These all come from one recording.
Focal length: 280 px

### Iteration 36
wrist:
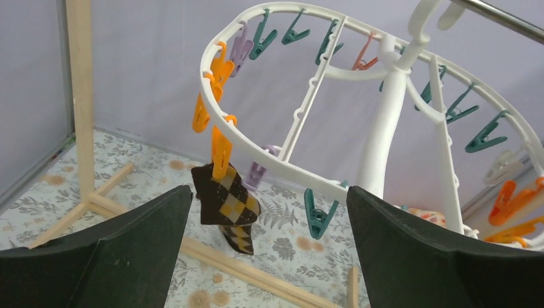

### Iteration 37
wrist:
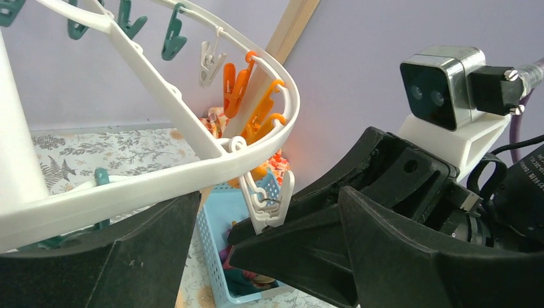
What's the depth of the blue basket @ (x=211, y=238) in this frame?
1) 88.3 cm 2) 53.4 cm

2

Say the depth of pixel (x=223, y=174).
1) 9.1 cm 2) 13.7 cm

2

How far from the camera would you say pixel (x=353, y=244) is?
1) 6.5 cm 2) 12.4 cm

2

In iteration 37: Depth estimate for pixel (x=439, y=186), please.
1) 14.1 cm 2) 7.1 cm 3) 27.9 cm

1

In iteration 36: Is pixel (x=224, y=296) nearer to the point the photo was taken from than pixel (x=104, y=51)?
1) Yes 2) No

1

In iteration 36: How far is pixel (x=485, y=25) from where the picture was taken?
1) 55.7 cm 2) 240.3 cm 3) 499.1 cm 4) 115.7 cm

1

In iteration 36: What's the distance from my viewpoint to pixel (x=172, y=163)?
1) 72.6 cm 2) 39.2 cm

1

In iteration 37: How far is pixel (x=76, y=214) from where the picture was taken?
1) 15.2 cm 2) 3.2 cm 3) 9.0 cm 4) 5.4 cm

3

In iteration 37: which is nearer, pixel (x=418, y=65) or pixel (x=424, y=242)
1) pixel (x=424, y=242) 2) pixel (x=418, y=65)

1

